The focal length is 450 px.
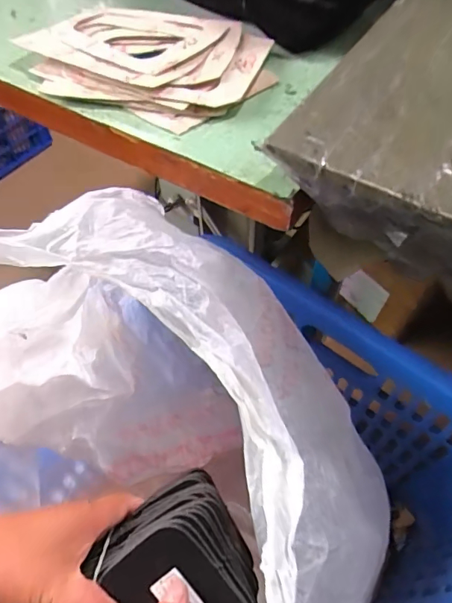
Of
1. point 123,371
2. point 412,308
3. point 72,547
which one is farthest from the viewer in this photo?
point 412,308

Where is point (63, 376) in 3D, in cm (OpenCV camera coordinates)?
(-13.2, 6.1, 36.9)

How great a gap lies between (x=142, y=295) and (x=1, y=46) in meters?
0.359

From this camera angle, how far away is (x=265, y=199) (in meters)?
0.358

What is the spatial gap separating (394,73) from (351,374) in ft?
0.974

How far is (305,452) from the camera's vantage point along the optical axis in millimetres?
389

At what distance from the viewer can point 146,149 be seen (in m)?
0.392

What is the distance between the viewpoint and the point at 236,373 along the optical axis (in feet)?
1.060

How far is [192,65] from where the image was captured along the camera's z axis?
1.396ft

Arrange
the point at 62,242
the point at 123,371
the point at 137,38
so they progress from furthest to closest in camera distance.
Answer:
1. the point at 137,38
2. the point at 123,371
3. the point at 62,242

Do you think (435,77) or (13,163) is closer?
(435,77)

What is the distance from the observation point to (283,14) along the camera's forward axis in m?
0.452

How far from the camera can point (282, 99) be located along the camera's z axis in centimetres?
42.5

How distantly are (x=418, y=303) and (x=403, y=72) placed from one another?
1.618 ft

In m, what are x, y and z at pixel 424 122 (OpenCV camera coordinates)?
(0.145, -0.130, 0.328)

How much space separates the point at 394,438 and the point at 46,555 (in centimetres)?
38.7

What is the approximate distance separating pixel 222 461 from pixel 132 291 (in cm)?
34.7

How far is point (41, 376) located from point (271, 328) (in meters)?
0.190

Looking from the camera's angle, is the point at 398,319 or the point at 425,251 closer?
the point at 425,251

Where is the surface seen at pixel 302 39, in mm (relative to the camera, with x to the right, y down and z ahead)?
(78, -267, 460)

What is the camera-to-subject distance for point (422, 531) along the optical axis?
56.3cm

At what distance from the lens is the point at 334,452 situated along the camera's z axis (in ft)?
1.316

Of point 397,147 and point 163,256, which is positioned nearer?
point 397,147
